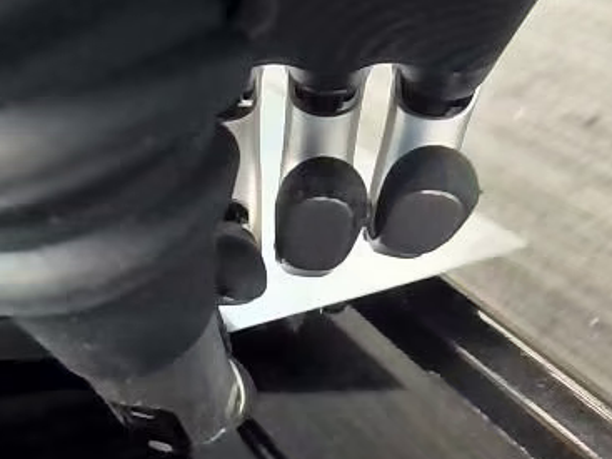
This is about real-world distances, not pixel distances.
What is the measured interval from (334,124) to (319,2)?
0.055 m

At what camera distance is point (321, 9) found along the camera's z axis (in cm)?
6.7

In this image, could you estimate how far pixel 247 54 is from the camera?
0.064 m

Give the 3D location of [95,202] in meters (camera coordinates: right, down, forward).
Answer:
(-0.017, -0.002, 0.040)

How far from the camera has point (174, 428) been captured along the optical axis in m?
0.083

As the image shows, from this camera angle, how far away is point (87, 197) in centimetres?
4.0

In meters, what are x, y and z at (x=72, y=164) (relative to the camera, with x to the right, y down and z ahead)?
(-0.019, -0.005, 0.039)

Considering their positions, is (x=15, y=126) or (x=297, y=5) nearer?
(x=15, y=126)

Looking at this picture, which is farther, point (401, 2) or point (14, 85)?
point (401, 2)

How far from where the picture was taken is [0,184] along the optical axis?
0.039 m

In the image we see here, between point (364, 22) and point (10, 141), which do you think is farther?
point (364, 22)

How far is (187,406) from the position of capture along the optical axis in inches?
3.90

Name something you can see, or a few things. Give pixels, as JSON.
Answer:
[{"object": "black dishwasher door", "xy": [446, 441]}]

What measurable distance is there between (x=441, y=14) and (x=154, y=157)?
4.1 cm

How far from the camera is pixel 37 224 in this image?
39 mm

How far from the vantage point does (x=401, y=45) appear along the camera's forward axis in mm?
71

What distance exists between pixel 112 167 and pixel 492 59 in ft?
0.225

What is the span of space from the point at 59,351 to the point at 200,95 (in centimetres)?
3.3
